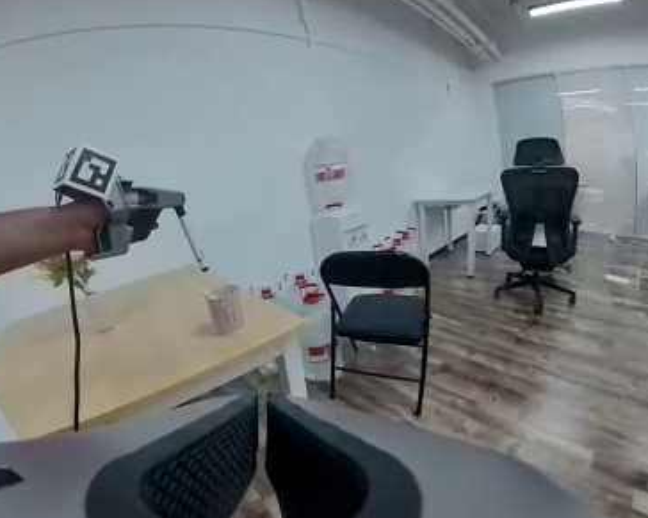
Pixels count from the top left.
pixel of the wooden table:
<137, 348>
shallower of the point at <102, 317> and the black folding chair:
The point at <102, 317>
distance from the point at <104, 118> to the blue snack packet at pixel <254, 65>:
No blue snack packet in this image
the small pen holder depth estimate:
58 cm
